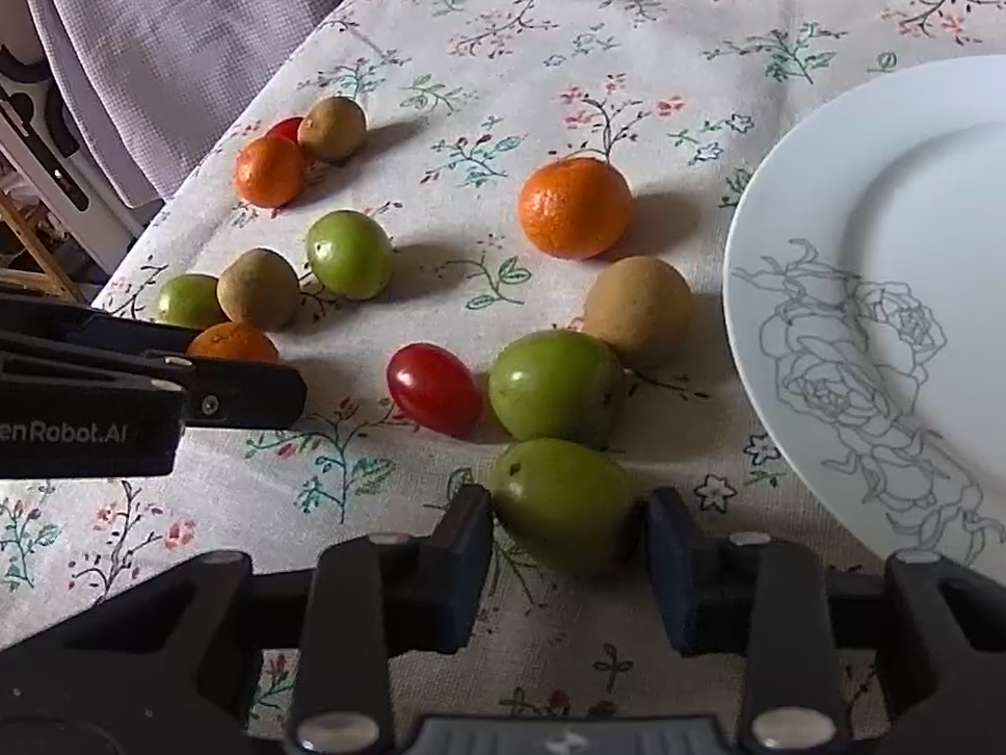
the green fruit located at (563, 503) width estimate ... 28 millimetres
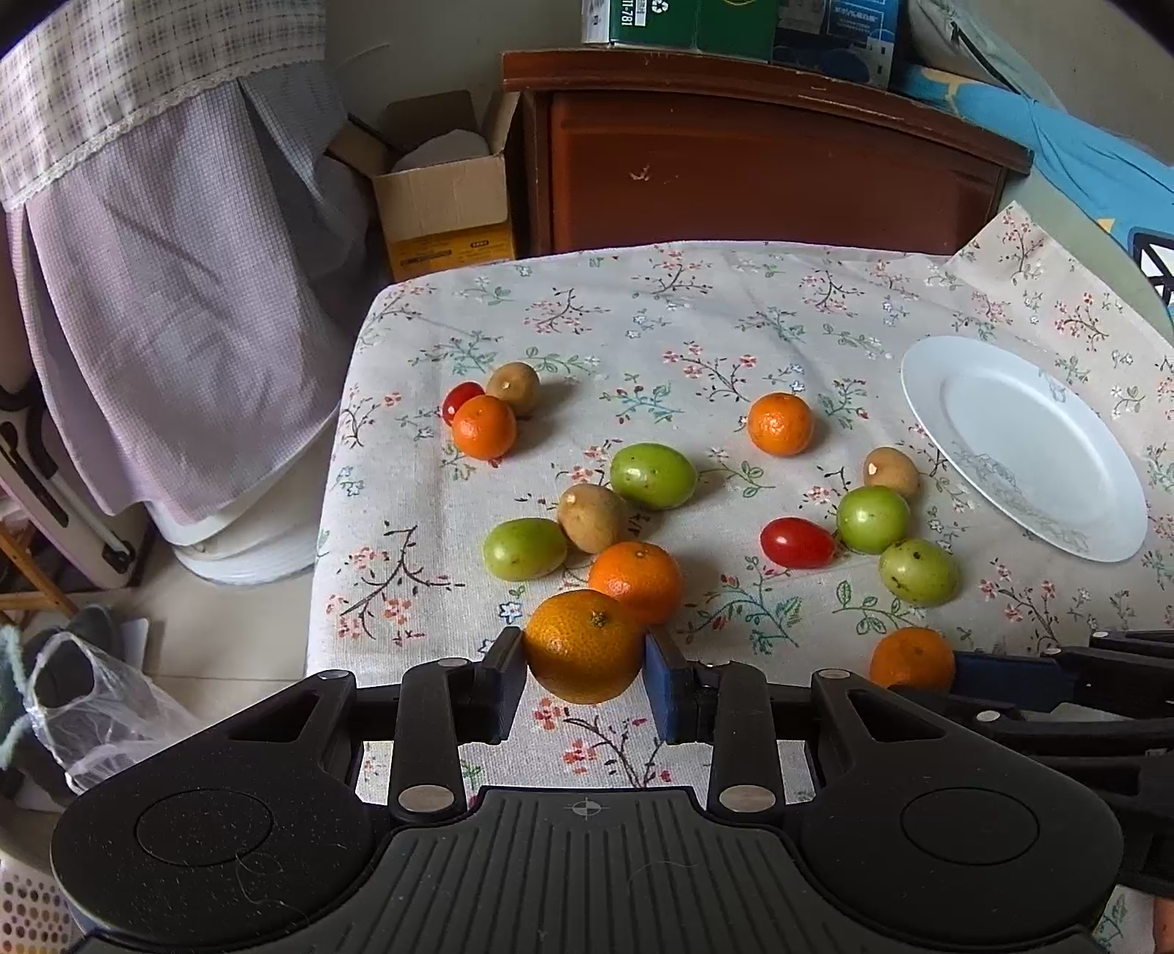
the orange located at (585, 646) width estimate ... 32 millimetres
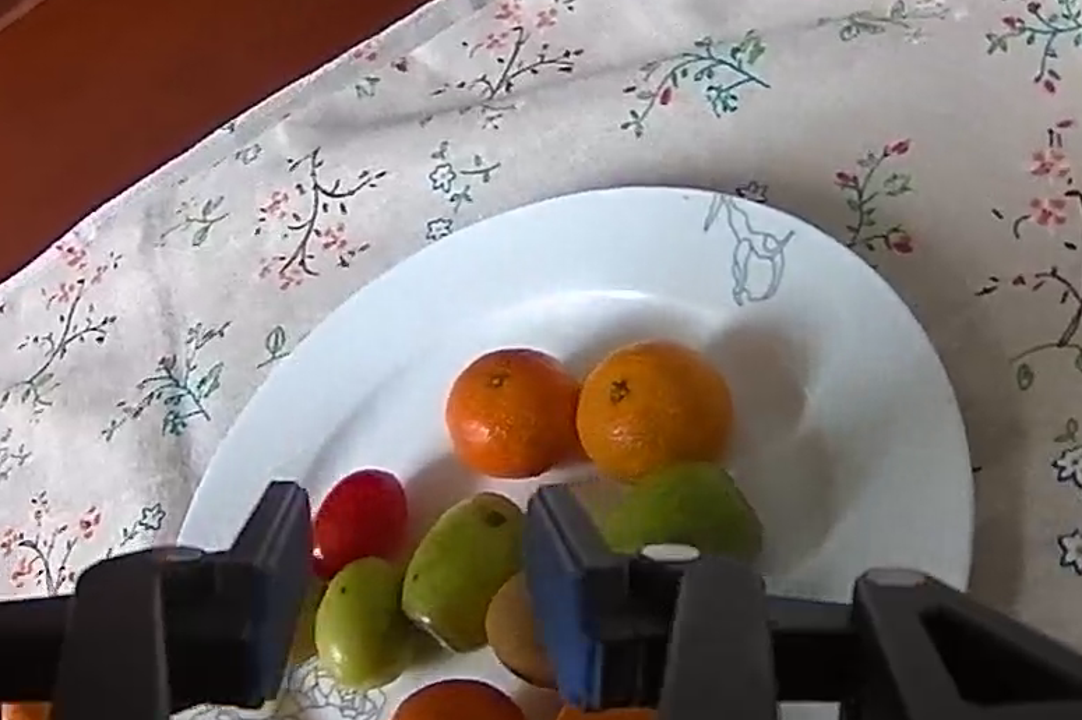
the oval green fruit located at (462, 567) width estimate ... 21 millimetres
